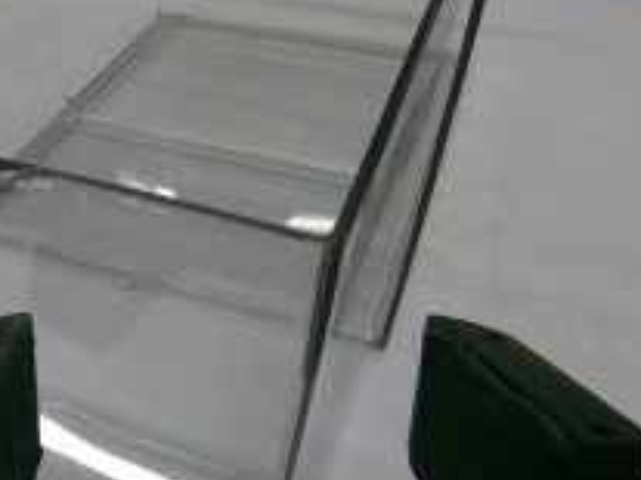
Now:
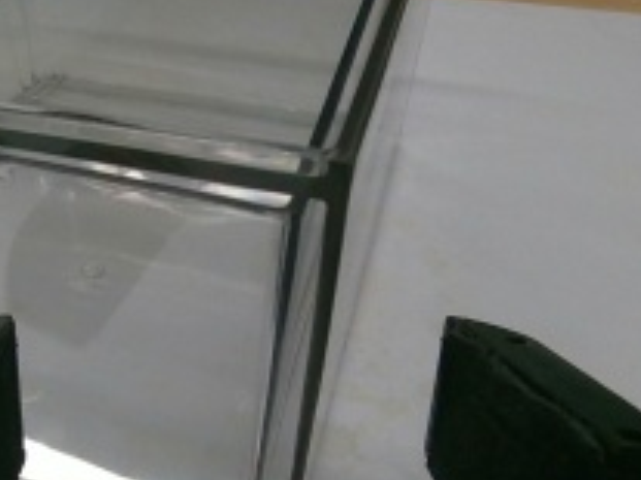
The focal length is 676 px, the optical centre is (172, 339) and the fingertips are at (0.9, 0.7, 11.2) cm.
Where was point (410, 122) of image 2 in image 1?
[478, 59]
